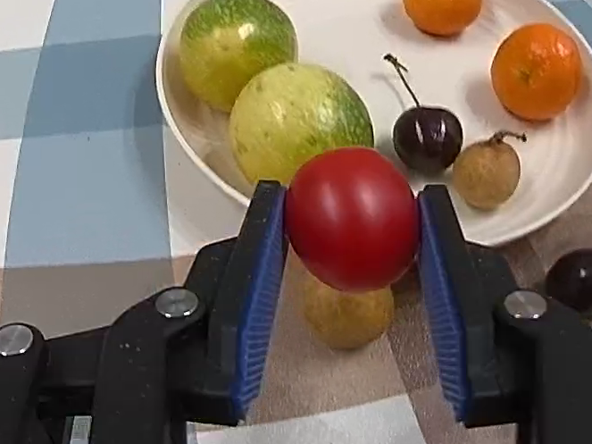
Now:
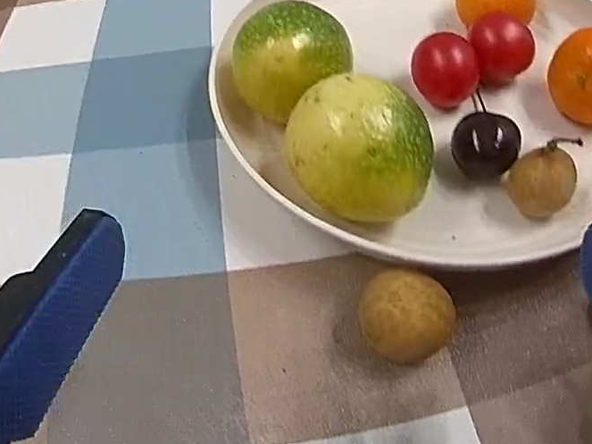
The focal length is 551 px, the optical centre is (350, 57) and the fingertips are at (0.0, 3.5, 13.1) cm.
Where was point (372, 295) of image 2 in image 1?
[310, 282]
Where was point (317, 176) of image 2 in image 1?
[258, 164]
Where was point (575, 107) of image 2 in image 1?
[518, 102]
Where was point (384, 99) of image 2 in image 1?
[325, 89]
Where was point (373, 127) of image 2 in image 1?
[313, 116]
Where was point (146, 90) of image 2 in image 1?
[96, 76]
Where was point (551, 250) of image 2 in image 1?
[489, 240]
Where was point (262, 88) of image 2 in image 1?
[207, 77]
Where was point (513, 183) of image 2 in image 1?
[459, 174]
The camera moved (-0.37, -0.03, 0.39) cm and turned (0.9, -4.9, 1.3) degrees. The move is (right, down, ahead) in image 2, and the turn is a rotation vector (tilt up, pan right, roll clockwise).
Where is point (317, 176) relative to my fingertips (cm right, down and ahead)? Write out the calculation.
Match in image 1: (258, 164)
Lens distortion: small
Without the rotation = (258, 164) rotated by (-0.9, 4.9, -1.3) degrees = (308, 173)
Parallax in x = 308 - 317 = -9 px, too small to triangulate
Depth ≈ 19.3 cm
Right of the camera = (x - centre x) × depth / focal length = (317 - 350) × 19.3 / 551 = -1.2 cm
Down from the camera = (y - centre y) × depth / focal length = (176 - 57) × 19.3 / 551 = 4.2 cm
Offset = (right, down, depth) - fingertips = (-1.2, 4.2, 19.3) - (0.0, 3.5, 13.1) = (-1.2, 0.7, 6.2) cm
Between the fingers? no
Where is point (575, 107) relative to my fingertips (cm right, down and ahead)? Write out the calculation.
Match in image 1: (518, 102)
Lens distortion: too large to triangulate
Depth ≈ 25.1 cm
Right of the camera ≈ 10.9 cm
Down from the camera ≈ 2.4 cm
Offset = (right, down, depth) - fingertips = (10.9, 2.4, 25.1) - (0.0, 3.5, 13.1) = (10.9, -1.1, 12.0) cm
Between the fingers? no
